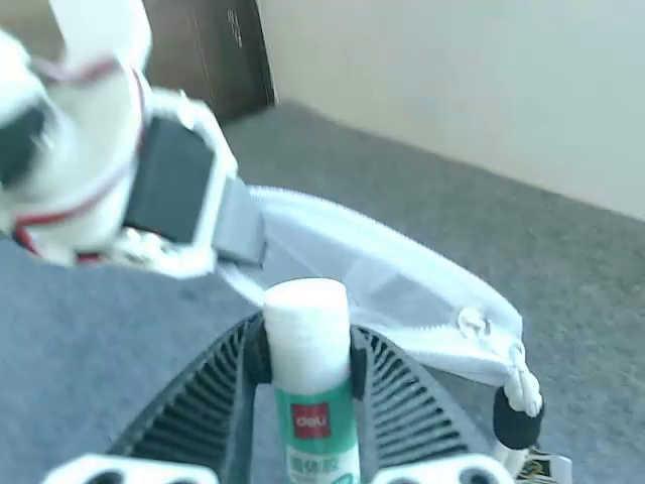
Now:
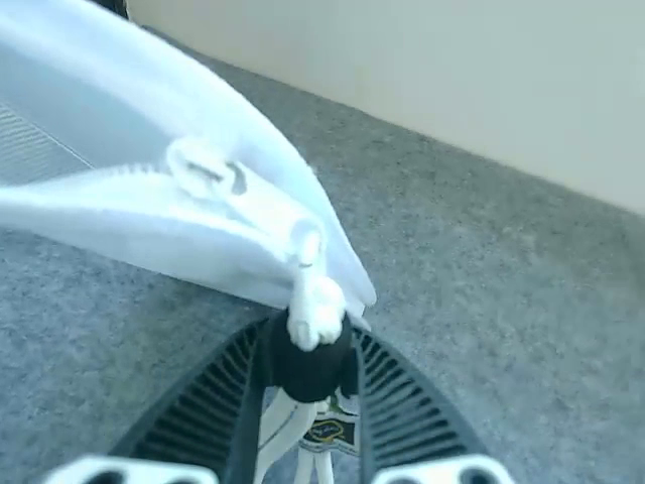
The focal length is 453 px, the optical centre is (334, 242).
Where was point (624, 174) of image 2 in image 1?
out of view
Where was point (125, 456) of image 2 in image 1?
on the gripper
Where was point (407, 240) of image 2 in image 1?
[536, 301]
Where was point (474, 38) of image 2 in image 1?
[594, 110]
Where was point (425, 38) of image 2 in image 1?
[546, 110]
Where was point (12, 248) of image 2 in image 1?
[226, 309]
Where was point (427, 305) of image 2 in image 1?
[558, 364]
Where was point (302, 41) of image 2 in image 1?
[428, 112]
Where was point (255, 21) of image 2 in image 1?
[385, 97]
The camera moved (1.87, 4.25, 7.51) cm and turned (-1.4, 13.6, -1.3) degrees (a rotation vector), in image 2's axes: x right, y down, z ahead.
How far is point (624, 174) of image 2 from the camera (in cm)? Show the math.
In image 1: out of view, so can't triangulate
Depth by eye: about 36.7 cm
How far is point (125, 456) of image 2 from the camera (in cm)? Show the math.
In image 1: it moves with the camera, so can't triangulate
Depth by eye: about 7.4 cm
